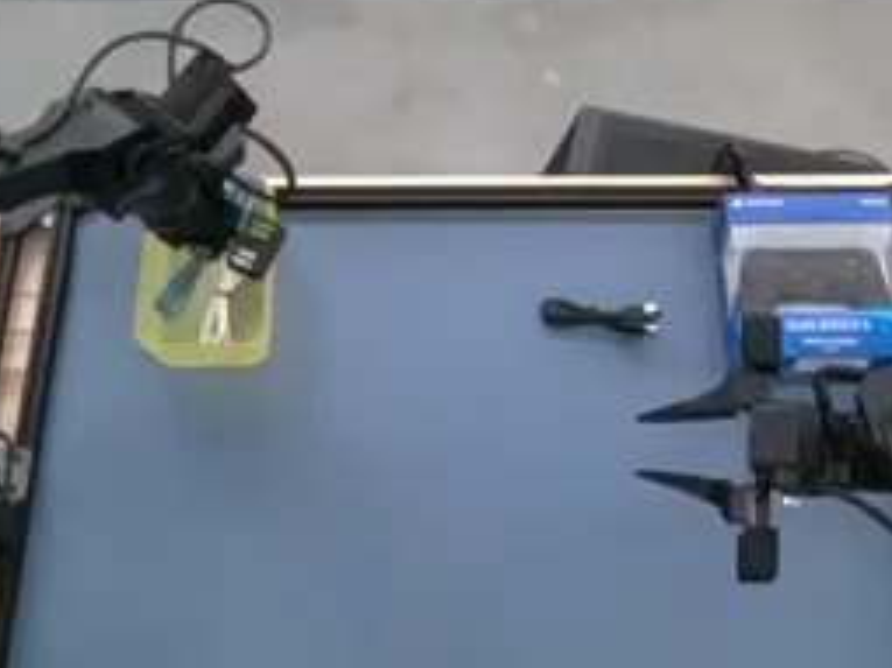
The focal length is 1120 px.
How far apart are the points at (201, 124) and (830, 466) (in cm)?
54.6
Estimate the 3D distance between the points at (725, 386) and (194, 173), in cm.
48.4
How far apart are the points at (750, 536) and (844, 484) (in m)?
0.08
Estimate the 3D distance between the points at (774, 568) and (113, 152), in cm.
54.8
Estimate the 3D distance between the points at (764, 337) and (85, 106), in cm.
52.1
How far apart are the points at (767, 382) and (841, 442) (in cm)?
6.7
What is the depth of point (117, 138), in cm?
81.6
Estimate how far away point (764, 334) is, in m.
0.76
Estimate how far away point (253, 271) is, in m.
0.99
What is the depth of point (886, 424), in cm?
69.6
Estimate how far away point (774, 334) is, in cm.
76.5
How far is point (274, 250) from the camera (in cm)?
99.8
